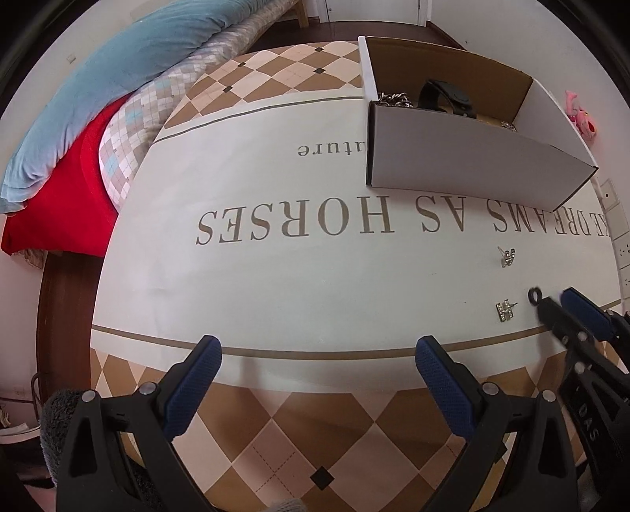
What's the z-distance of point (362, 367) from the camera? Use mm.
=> I'd estimate 126 millimetres.
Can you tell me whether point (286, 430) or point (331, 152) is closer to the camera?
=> Point (286, 430) is the nearer one.
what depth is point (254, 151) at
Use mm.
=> The depth is 187 millimetres.
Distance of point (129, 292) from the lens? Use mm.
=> That's 164 millimetres.
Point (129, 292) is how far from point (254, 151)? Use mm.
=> Just about 166 millimetres.
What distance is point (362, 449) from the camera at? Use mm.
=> 110 millimetres from the camera.
